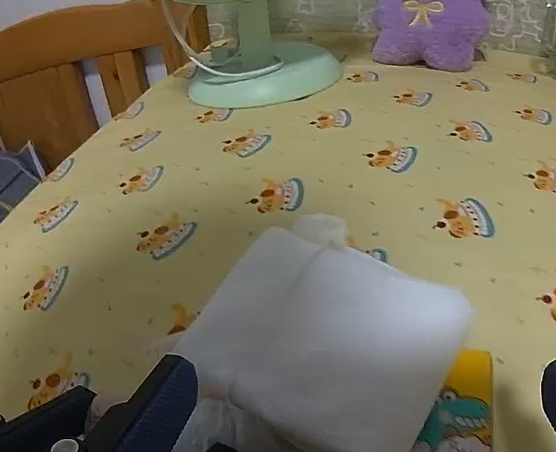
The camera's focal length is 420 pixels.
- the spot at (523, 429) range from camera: 125 millimetres
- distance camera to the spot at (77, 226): 279 millimetres
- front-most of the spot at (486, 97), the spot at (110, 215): The spot at (110, 215)
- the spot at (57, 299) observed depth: 224 millimetres
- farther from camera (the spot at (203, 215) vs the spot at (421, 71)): The spot at (421, 71)
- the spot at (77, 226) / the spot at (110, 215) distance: 28 millimetres
